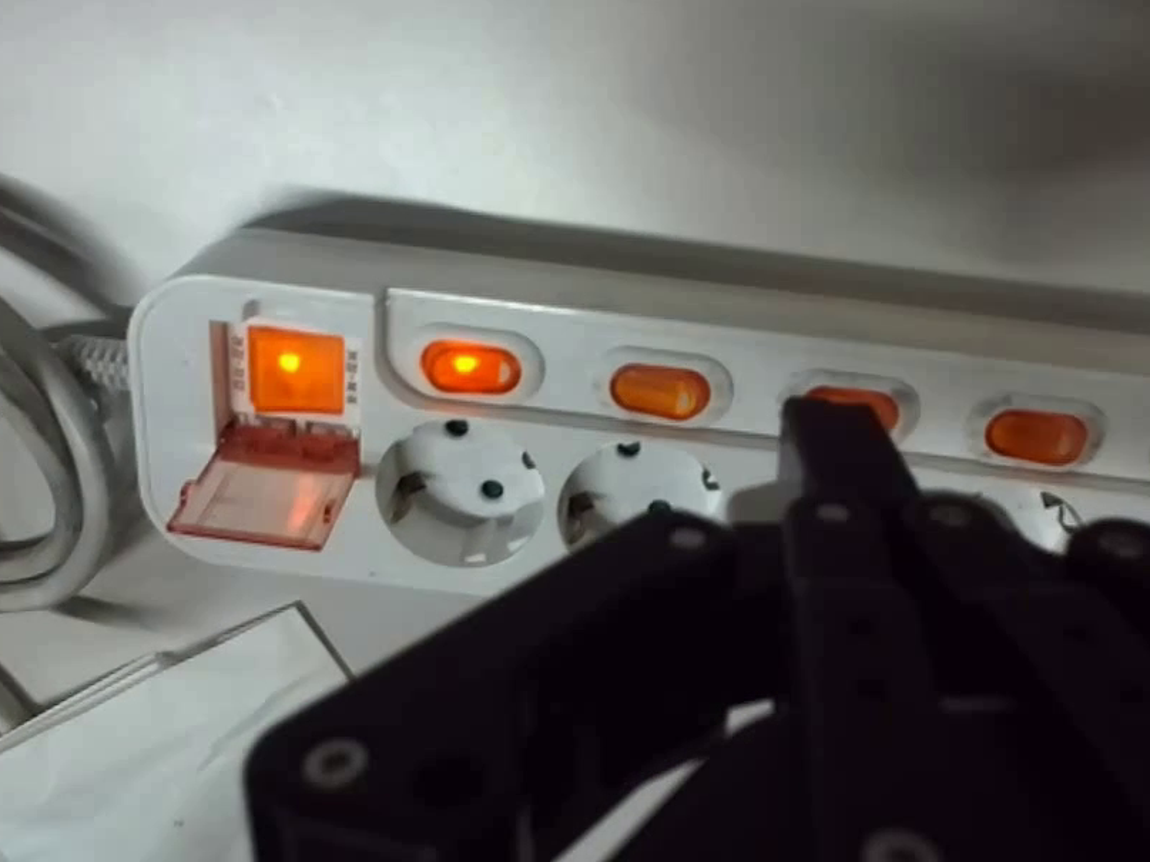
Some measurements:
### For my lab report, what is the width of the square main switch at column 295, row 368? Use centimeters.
About 2.2 centimeters

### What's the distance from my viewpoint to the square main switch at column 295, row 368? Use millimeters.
About 235 millimeters

